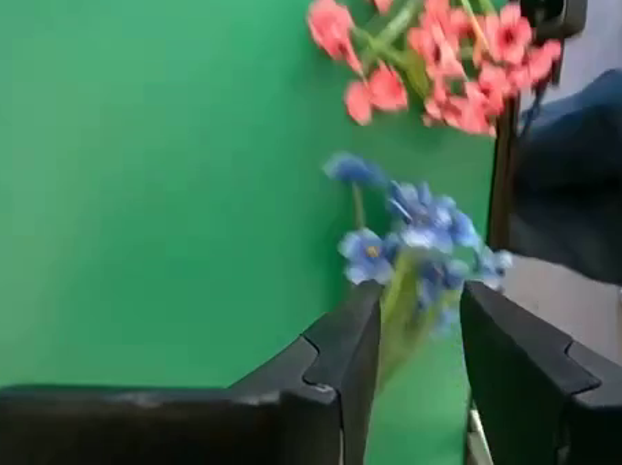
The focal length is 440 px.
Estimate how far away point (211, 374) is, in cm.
24.3
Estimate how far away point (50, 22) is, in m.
0.208
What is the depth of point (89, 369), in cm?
21.3
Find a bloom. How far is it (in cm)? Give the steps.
Location: (330, 22)
Edges: (313, 38), (348, 31)
Span in the image = √((348 - 313)² + (38 - 31)²) = 36 px
Actual span ≈ 2.1 cm
Distance from the camera = focal length × actual span / span in the image = 440 × 2.1 / 36 = 25.7 cm
